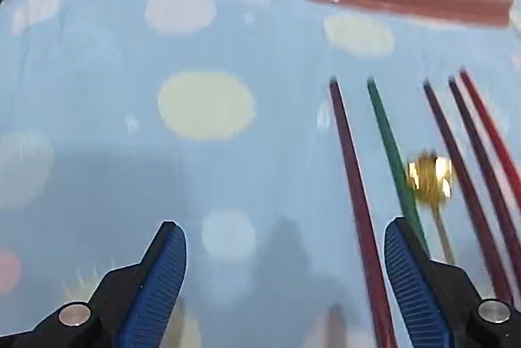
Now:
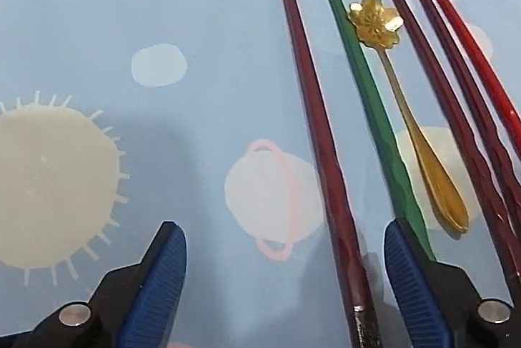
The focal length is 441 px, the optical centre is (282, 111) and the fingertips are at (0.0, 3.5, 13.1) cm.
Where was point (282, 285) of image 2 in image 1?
out of view
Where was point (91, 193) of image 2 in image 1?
out of view
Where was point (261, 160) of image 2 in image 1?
[328, 339]
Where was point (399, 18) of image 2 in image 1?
[450, 167]
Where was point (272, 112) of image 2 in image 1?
[336, 289]
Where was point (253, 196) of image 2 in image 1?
out of view
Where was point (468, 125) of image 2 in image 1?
[509, 288]
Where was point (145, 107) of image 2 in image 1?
[217, 279]
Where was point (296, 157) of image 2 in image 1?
[358, 334]
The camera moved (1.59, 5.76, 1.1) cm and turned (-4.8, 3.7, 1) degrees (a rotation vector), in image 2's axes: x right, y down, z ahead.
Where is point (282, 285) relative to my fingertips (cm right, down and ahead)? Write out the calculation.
Match in image 1: out of view, so can't triangulate
Depth: about 12.5 cm
Right of the camera: about 0.0 cm
Down from the camera: about 5.2 cm
Offset = (right, down, depth) - fingertips = (0.0, 5.2, 12.5) - (0.0, 3.5, 13.1) = (0.0, 1.7, -0.6) cm
Between the fingers? maybe
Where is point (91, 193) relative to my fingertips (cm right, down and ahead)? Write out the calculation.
Match in image 1: out of view, so can't triangulate
Depth: about 13.4 cm
Right of the camera: about -6.3 cm
Down from the camera: about 2.7 cm
Offset = (right, down, depth) - fingertips = (-6.3, 2.7, 13.4) - (0.0, 3.5, 13.1) = (-6.3, -0.8, 0.3) cm
Between the fingers? no
